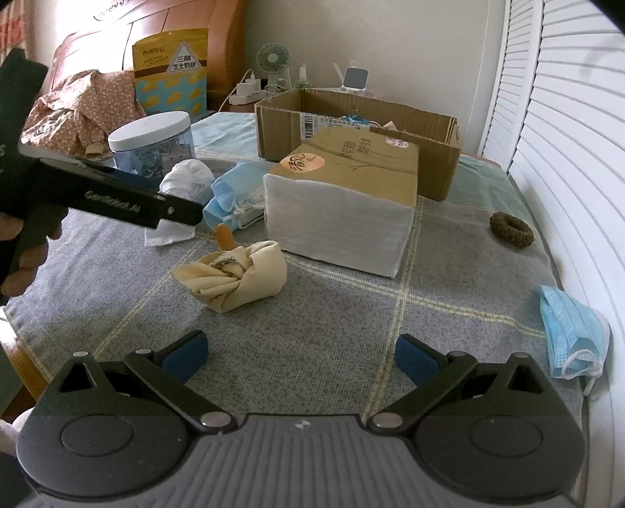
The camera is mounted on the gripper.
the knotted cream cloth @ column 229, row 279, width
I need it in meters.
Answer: Looks like 0.032 meters.
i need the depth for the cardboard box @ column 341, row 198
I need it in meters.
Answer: Roughly 0.165 meters from the viewpoint.
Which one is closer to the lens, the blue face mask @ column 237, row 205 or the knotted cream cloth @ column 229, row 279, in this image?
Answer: The knotted cream cloth is closer to the camera.
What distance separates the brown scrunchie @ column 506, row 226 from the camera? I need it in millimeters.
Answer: I'd say 205 millimeters.
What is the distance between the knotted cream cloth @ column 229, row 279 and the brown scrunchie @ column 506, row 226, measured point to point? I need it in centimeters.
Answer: They're about 22.6 centimeters apart.
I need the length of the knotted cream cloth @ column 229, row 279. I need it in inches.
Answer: Around 2.1 inches, longest side.
